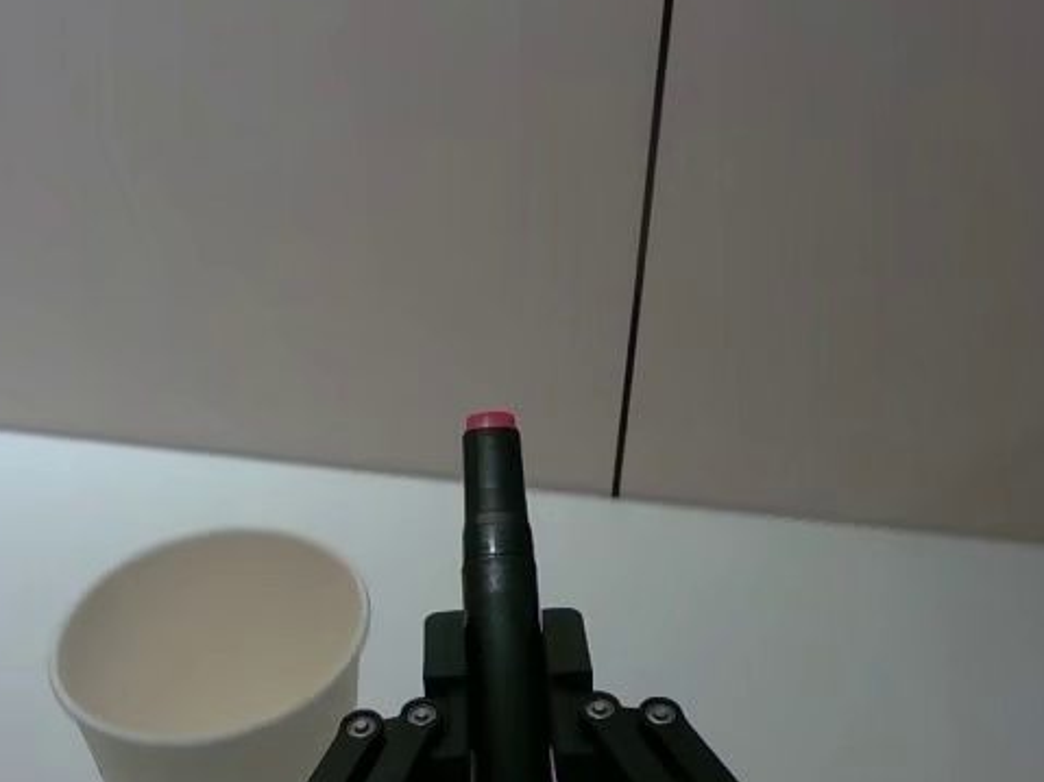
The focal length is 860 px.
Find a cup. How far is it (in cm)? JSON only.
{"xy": [205, 665], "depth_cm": 28.9}
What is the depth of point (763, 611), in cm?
42.9
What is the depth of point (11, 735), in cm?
35.0
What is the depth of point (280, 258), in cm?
47.5
